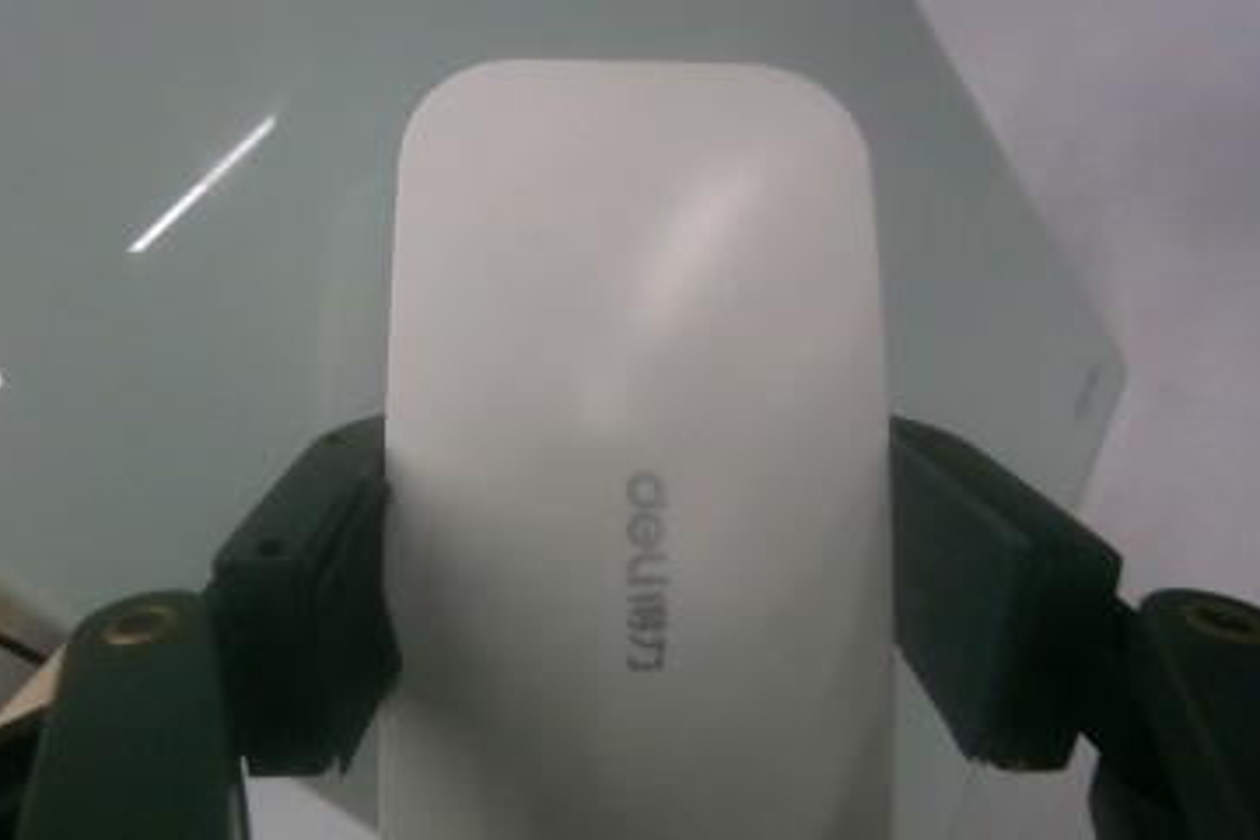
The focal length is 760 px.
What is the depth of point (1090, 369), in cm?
22.2
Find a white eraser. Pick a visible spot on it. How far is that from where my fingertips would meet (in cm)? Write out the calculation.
Where the fingertips would meet: at (621, 470), depth: about 11.4 cm
White eraser: at (642, 516), depth: about 8.5 cm
Forward = object depth - fingertip depth = 8.5 - 11.4 = -2.9 cm
Right of the fingertips: about 0.0 cm
Down from the fingertips: about 0.3 cm
Distance = sqrt(forward^2 + right^2 + down^2) = sqrt((-2.9)^2 + 0.0^2 + 0.3^2) = 2.9 cm
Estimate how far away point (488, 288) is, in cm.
8.9
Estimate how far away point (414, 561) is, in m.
0.086
